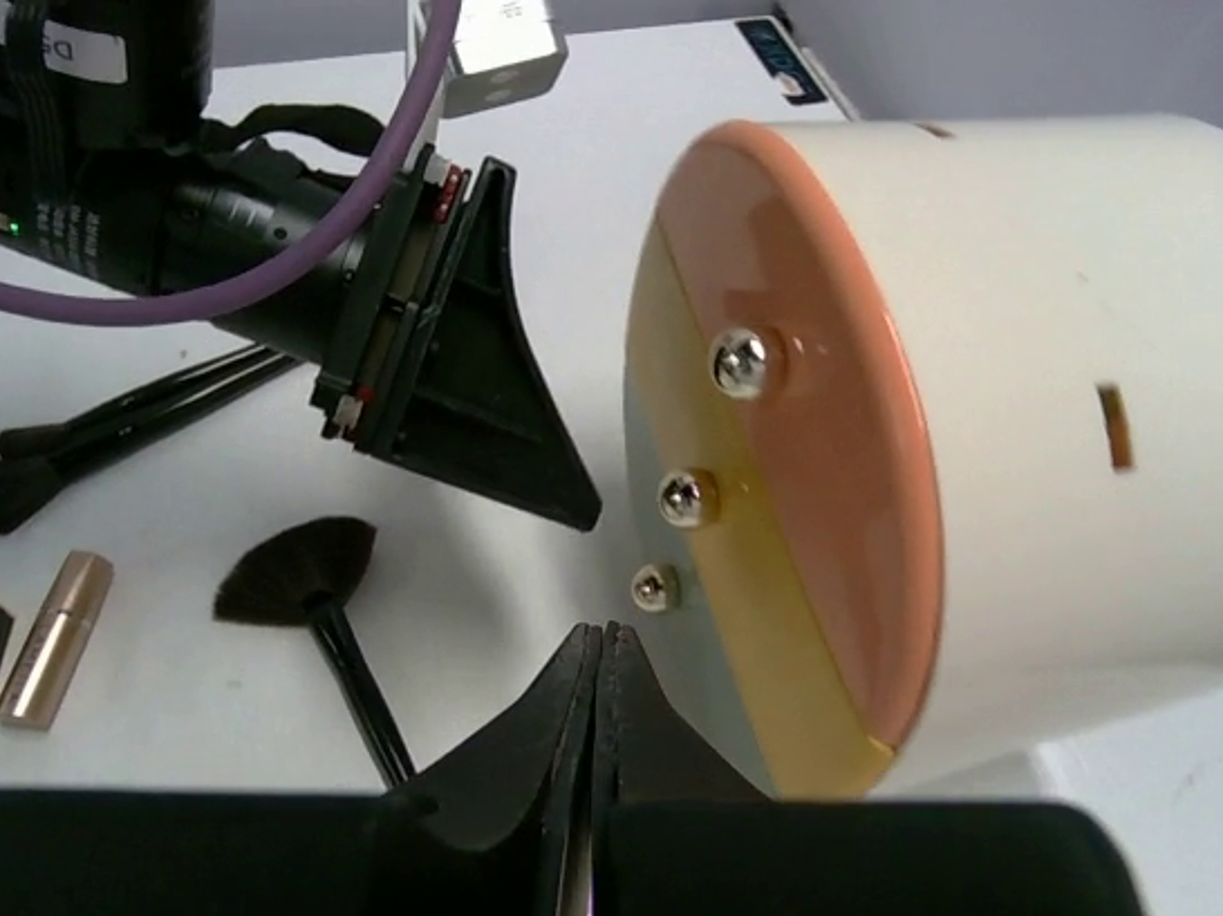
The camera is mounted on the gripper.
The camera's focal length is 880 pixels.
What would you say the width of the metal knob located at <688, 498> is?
0.8 inches
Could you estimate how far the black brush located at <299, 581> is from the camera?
16.4 inches
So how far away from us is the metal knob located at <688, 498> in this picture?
12.3 inches
